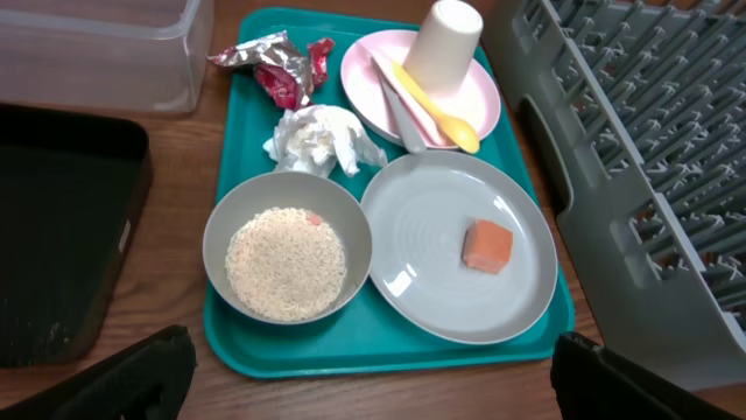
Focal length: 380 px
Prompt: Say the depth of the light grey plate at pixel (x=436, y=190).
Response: 372 millimeters.

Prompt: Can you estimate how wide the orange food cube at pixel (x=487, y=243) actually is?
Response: 40 millimeters.

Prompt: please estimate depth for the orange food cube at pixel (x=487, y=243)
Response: 331 millimeters.

